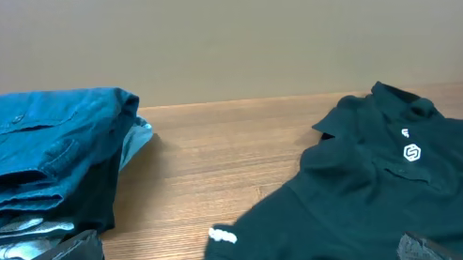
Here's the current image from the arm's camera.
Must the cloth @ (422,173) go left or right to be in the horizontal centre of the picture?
Left
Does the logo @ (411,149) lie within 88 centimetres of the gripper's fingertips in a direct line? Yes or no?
Yes
